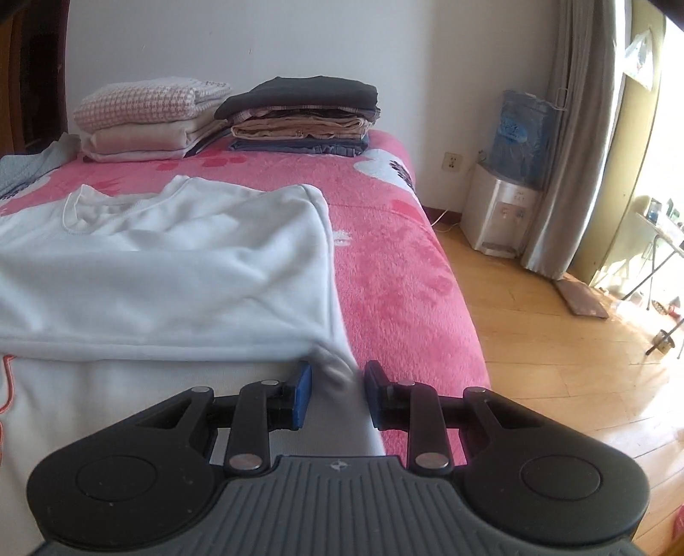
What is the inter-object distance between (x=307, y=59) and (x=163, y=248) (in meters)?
1.349

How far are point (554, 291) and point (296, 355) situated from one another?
141.8cm

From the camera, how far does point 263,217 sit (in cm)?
22.5

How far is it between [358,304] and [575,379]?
100.2cm

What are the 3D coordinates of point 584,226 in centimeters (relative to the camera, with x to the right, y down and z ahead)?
(100.4, -27.1, 100.4)

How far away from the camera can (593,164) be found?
0.868 m

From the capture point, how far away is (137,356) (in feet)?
0.422

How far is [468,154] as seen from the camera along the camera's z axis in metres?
1.319

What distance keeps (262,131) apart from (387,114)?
3.261 ft

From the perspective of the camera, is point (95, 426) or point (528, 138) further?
point (528, 138)

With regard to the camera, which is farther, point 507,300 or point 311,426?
point 507,300

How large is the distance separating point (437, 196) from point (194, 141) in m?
1.250

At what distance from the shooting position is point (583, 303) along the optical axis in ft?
3.612

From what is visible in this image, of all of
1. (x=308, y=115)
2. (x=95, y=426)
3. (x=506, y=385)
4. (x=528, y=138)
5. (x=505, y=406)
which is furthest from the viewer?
(x=528, y=138)

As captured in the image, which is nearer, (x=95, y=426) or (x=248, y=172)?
(x=95, y=426)

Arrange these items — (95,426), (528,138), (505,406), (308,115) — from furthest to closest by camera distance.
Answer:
(528,138), (308,115), (95,426), (505,406)

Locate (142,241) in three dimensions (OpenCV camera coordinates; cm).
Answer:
(-13.1, -3.4, 18.2)

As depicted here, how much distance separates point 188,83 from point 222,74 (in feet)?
3.065

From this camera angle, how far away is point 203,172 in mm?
406

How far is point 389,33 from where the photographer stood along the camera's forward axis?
1.008 m

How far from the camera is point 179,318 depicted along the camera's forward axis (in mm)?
146

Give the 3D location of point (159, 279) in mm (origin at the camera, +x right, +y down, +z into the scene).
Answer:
(-98, -7, 155)

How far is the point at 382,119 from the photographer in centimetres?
126.7
